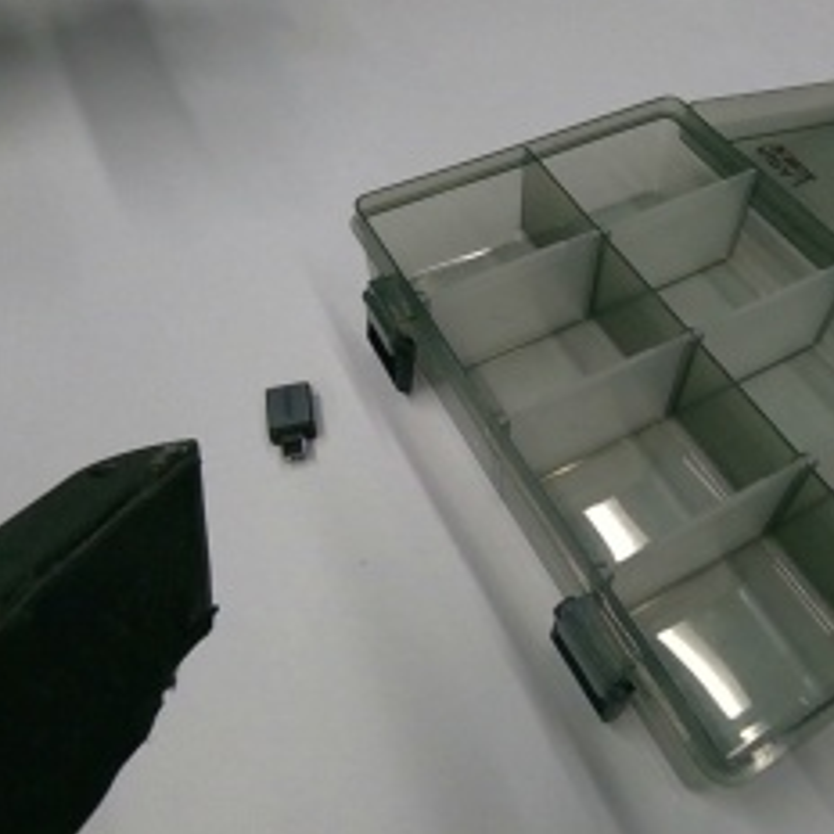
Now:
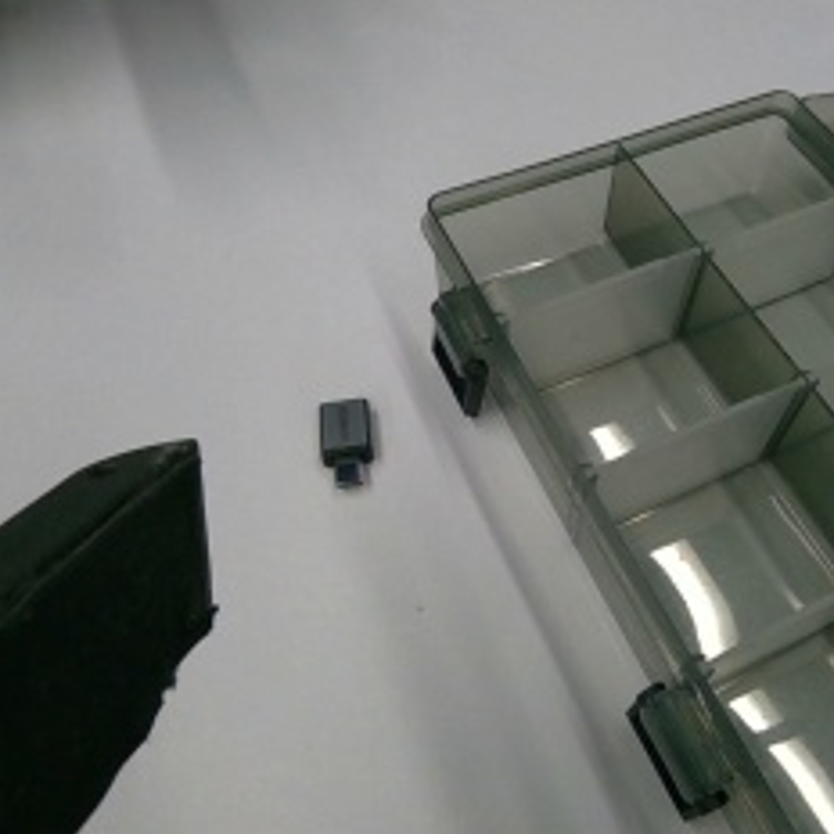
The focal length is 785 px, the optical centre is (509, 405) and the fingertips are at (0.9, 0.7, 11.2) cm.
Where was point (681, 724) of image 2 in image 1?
[590, 626]
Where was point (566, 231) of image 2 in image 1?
[485, 228]
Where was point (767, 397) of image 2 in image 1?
[658, 350]
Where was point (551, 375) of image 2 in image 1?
[477, 354]
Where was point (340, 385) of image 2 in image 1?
[284, 373]
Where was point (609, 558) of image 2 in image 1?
[526, 498]
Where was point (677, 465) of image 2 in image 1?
[586, 416]
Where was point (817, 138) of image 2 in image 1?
[705, 138]
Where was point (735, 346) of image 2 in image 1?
[638, 319]
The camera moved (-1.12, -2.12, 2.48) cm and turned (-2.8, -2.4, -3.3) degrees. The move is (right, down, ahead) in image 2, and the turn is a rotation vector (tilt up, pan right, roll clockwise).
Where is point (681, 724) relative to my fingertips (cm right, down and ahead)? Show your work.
In image 1: (590, 626)
Lens distortion: small
Corrected for the turn = (590, 626) rotated by (2.8, 2.4, 3.3) degrees = (610, 591)
Shift in y = 591 - 724 = -133 px
Pixels from centre = 591 - 405 = 186 px
Depth = (focal length * move down - pixels from centre * move ahead) / shift = (785 * (-2.12) - 186 * 2.48) / (-133) = (-1664.2 - 461.28) / (-133) = -2125.48 / (-133) = 16.0 cm
Right of the camera = (x - centre x) * depth / focal length = (681 - 509) * 16.0 / 785 = 3.5 cm
Down from the camera = (y - centre y) * depth / focal length = (724 - 405) * 16.0 / 785 = 6.5 cm
Offset = (right, down, depth) - fingertips = (3.5, 6.5, 16.0) - (0.9, 0.7, 11.2) = (2.6, 5.8, 4.8) cm
Between the fingers? no
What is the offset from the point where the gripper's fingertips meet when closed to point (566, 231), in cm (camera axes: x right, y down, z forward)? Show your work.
In image 1: (485, 228)
Lens distortion: small
Corrected for the turn = (485, 228) rotated by (2.8, 2.4, 3.3) degrees = (529, 187)
Shift in y = 187 - 231 = -44 px
Pixels from centre = 187 - 405 = -218 px
Depth = (focal length * move down - pixels from centre * move ahead) / shift = (785 * (-2.12) - (-218) * 2.48) / (-44) = (-1664.2 - (-540.64)) / (-44) = -1123.56 / (-44) = 25.5 cm
Right of the camera = (x - centre x) * depth / focal length = (566 - 509) * 25.5 / 785 = 1.9 cm
Down from the camera = (y - centre y) * depth / focal length = (231 - 405) * 25.5 / 785 = -5.7 cm
Offset = (right, down, depth) - fingertips = (1.9, -5.7, 25.5) - (0.9, 0.7, 11.2) = (1.0, -6.4, 14.3) cm
Between the fingers? no
